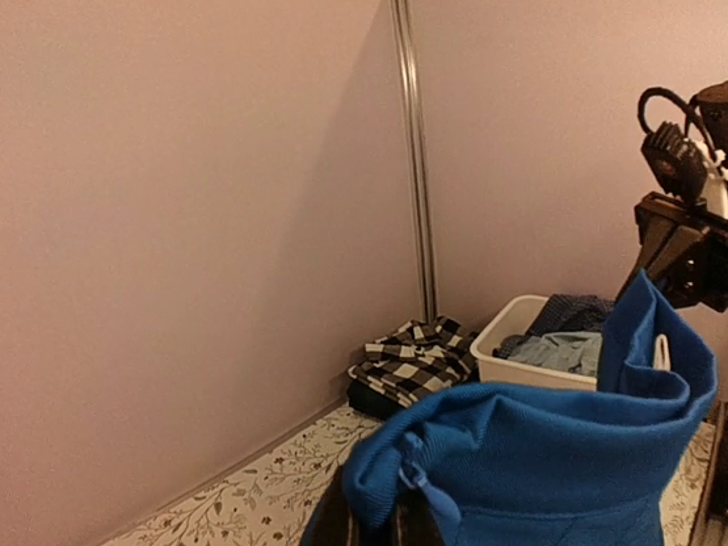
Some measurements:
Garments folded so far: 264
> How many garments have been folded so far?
So far, 264 garments have been folded.
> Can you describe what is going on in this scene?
A bright blue piece of fabric is held up in front of the camera, with a dark robot arm or gripper at the right. Behind it, folded clothing and a container of fabric items sit on a surface with a floral pattern. Plain, pinkish walls meet at a metallic strip in the corner.
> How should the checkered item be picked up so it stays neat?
Lift it from underneath, keeping it folded
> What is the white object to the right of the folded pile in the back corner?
A plastic bin holding clothes
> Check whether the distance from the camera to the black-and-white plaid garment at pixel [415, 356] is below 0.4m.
No.
